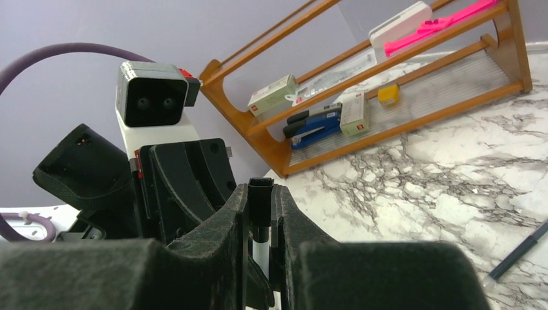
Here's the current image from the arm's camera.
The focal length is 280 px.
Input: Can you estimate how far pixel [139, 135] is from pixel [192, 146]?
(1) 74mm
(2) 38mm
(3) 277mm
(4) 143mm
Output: (2)
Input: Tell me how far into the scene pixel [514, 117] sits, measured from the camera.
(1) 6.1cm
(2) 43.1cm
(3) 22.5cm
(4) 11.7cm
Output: (2)
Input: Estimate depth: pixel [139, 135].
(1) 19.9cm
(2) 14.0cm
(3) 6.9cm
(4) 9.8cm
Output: (1)
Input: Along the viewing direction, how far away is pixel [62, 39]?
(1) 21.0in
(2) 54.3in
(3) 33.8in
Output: (1)
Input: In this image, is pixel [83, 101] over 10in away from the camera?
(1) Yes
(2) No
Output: (1)
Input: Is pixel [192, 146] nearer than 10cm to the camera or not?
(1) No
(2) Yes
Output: (1)
